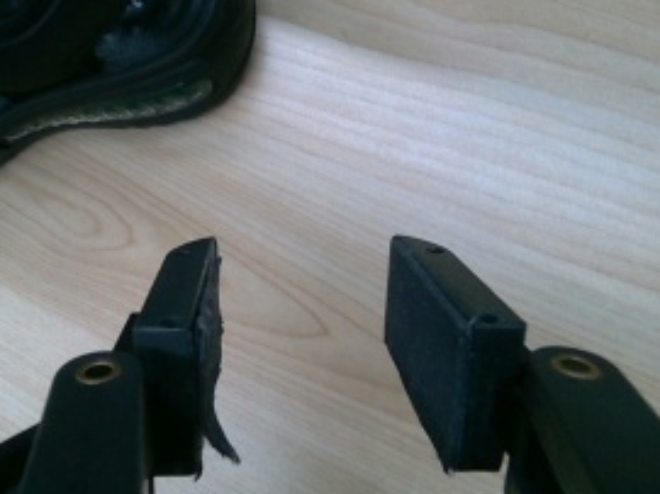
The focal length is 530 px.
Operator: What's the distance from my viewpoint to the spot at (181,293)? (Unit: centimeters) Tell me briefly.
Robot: The spot at (181,293) is at a depth of 8.1 cm.
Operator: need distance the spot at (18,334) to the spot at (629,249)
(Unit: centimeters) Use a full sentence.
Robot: A straight line from the spot at (18,334) to the spot at (629,249) would be 20.8 cm long.
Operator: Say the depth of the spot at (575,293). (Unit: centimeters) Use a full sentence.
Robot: Relative to the camera, the spot at (575,293) sits at a depth of 17.8 cm.
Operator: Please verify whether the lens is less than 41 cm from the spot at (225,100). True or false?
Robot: True
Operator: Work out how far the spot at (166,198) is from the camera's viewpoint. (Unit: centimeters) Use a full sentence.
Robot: The estimated depth of the spot at (166,198) from the camera is 18.7 cm.
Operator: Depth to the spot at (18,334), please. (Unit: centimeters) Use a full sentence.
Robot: The spot at (18,334) lies at roughly 17.8 cm from the camera.
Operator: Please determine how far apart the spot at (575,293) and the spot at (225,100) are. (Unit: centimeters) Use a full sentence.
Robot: The spot at (225,100) lies at a distance from the spot at (575,293) of about 13.6 cm.
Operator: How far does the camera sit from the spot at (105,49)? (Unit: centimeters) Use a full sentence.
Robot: Seen from the camera, the spot at (105,49) lies at a depth of 16.4 cm.
